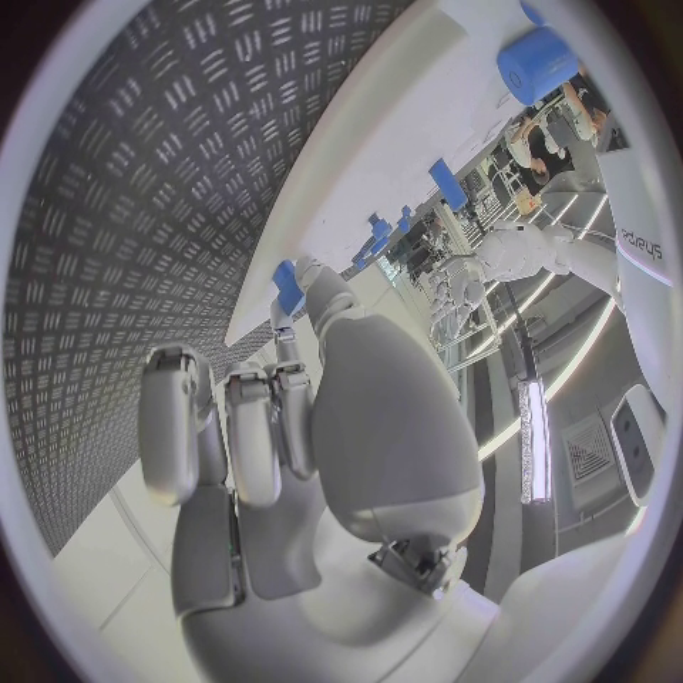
Input: Under 20 cm from the camera, the point at (286, 281)? True or false?
Output: true
Input: For this image, is the camera closer to the point at (164, 309) or not, when compared with the point at (181, 333)? True or false?
Output: true
Input: what depth is the point at (293, 225) at
Output: 7.9 cm
Input: Compute the norm of the vector from the point at (293, 225) to the point at (269, 195).
Output: 1.5 cm
Input: how far away is the point at (249, 184) from the camera in this shot
Output: 5.6 cm
Input: For this image, is the point at (269, 195) less than 3 cm away from the camera? True or false?
Output: false
